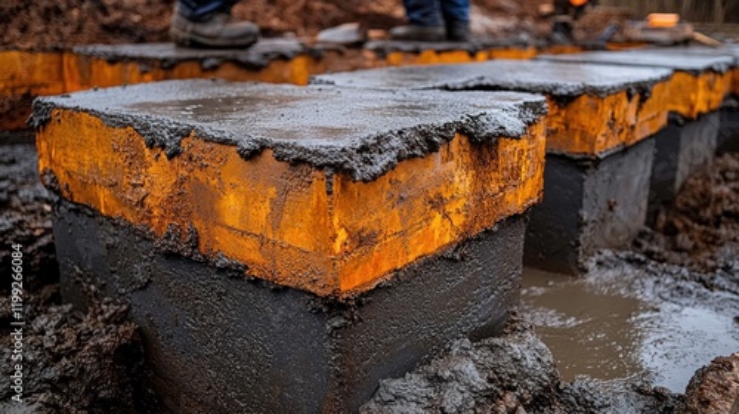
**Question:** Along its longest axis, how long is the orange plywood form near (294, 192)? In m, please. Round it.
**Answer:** 0.9

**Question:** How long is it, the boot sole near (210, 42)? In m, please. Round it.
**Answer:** 0.3

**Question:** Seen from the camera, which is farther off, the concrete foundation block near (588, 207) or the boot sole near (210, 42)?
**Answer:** boot sole

